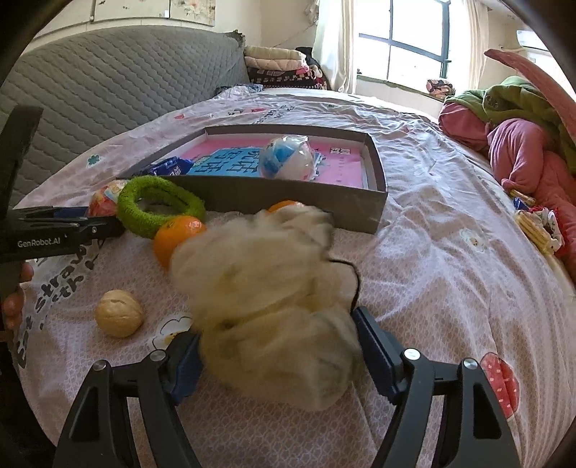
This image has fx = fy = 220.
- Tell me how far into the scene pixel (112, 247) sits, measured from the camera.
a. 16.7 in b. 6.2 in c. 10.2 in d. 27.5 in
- b. 6.2 in
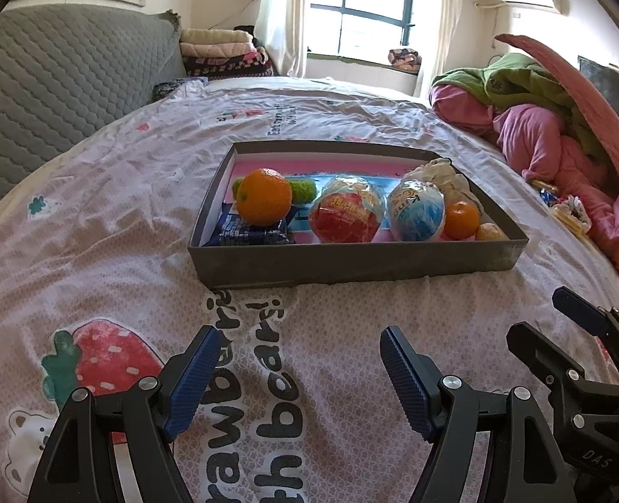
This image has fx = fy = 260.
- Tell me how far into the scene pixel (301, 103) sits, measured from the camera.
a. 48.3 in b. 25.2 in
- b. 25.2 in
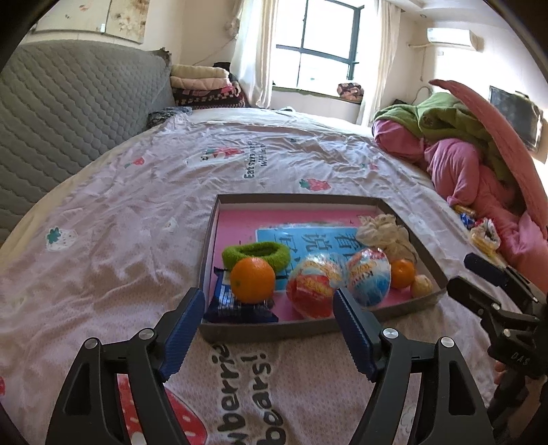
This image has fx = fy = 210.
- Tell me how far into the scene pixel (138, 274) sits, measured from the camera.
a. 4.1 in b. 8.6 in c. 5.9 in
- b. 8.6 in
